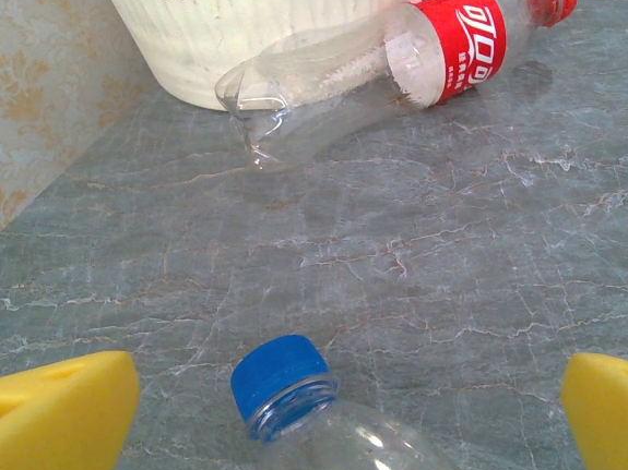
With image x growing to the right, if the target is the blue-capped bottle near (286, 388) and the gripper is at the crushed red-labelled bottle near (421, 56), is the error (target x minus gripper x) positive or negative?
Negative

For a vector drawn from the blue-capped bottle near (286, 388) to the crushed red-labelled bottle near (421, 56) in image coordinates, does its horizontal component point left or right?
Right

